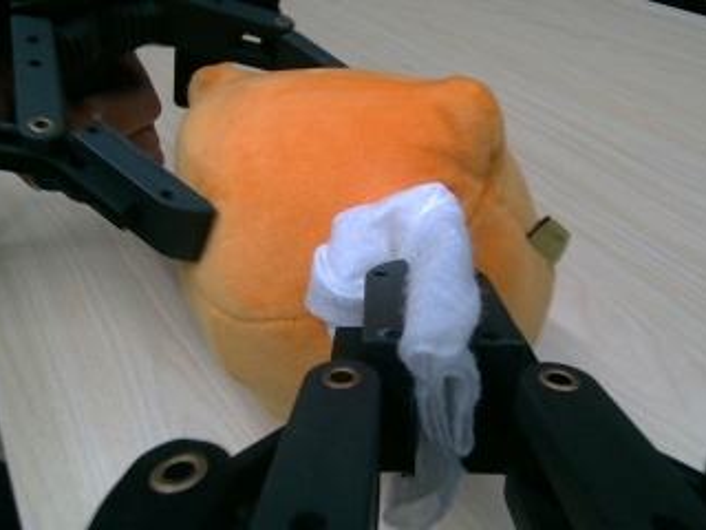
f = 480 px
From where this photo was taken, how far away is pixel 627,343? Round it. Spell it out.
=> eight inches
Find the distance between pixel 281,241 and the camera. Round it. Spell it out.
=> four inches
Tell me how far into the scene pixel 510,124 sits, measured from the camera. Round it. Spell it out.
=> thirteen inches
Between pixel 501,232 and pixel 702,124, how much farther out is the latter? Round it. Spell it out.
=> eight inches
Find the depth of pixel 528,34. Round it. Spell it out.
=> seventeen inches
